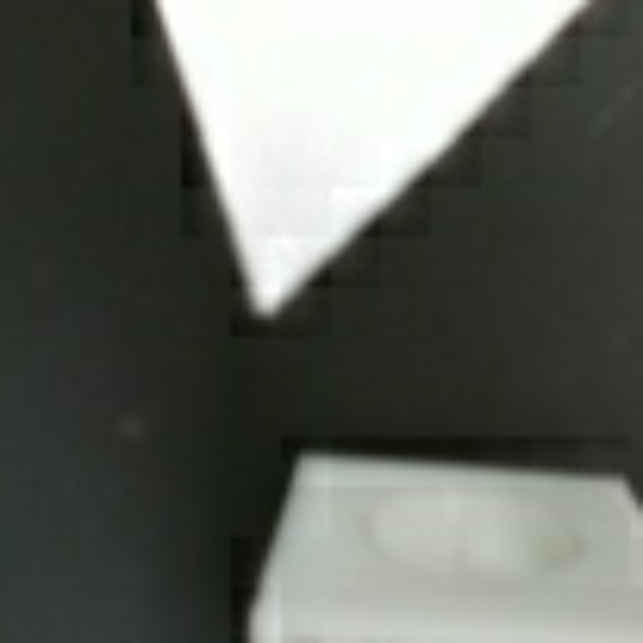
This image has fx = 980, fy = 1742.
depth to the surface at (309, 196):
9.2 cm.
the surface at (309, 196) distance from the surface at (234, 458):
1.6 cm.
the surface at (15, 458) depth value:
9.6 cm.
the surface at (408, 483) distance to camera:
8.7 cm.
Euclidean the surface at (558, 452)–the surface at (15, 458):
5.2 cm.
